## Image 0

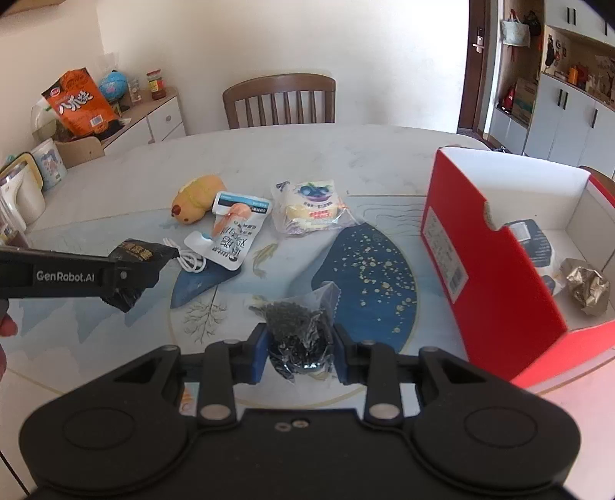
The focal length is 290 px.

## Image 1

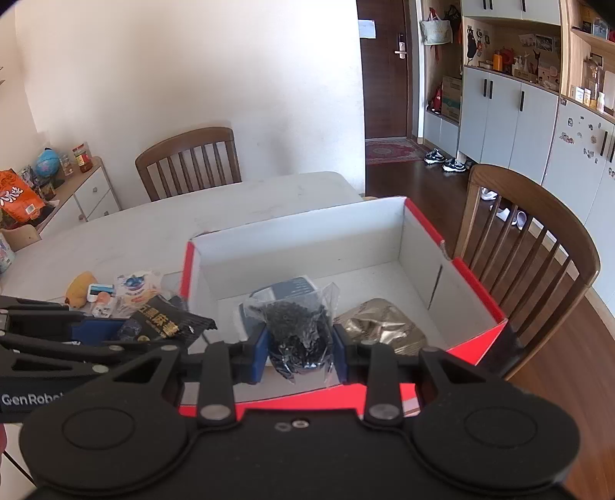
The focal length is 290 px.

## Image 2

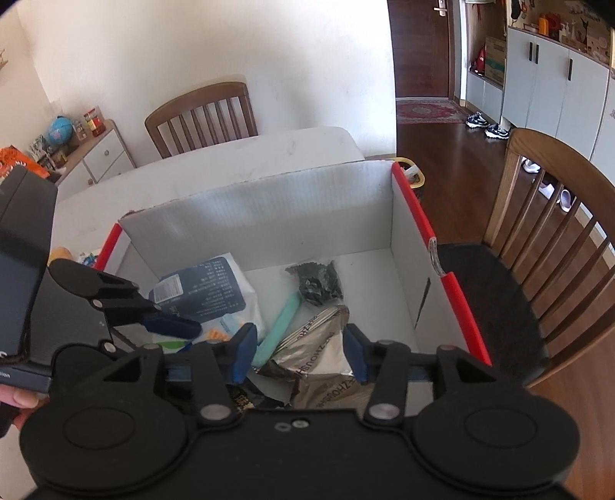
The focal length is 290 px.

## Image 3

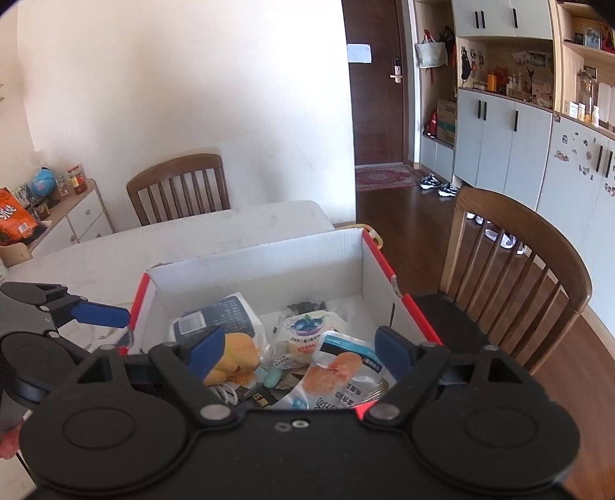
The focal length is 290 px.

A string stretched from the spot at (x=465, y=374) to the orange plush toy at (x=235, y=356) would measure 8.8 in.
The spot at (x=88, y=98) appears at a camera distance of 34.3 in.
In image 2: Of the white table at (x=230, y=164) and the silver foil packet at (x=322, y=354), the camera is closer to the silver foil packet.
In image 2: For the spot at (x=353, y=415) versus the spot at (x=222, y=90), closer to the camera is the spot at (x=353, y=415).
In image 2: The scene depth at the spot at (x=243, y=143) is 21.5 in.
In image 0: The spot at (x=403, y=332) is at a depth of 9.1 in.
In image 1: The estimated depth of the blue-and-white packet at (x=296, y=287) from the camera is 12.6 in.
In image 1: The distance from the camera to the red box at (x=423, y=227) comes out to 12.1 in.
